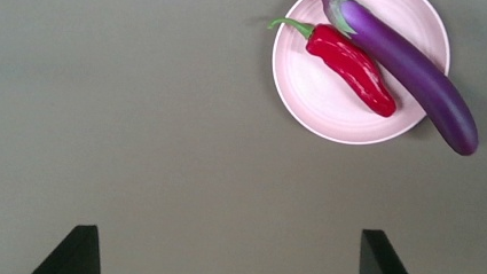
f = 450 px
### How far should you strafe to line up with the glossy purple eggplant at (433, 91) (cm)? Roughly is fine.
Right 19 centimeters.

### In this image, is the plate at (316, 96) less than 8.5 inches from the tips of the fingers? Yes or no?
No.

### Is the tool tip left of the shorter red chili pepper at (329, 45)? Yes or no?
Yes.

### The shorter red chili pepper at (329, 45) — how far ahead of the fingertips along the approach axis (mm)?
336 millimeters.

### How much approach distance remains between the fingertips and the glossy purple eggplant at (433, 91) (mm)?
304 millimeters.

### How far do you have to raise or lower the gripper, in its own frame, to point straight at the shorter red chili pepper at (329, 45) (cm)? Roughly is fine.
Up 8 centimeters.

